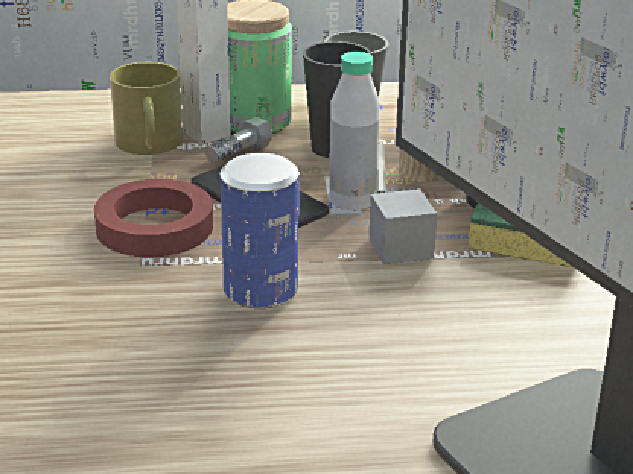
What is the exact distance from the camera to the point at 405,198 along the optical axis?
107.3 cm

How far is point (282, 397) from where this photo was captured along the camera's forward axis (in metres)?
0.892

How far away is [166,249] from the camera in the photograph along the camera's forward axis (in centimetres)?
106.8

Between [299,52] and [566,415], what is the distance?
36.41 inches

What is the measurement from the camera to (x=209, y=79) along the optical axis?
1.248m

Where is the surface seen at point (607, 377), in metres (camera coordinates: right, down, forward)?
(0.198, 0.096, 0.789)

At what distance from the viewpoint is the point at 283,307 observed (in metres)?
1.000

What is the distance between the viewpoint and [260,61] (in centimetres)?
125.1

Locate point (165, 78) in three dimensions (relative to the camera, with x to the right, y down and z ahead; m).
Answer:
(-0.170, -0.179, 1.284)

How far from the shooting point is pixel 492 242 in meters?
1.077

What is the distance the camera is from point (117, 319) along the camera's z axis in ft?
3.215

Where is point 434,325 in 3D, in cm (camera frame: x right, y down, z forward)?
(10.0, 7.5, 98.0)

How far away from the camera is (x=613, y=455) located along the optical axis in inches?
31.68
